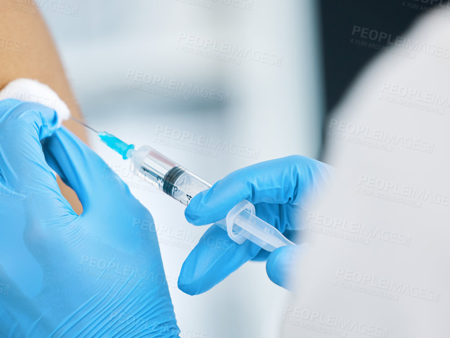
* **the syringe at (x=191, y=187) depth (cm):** 28.6
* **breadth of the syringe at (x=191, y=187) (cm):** 1.5
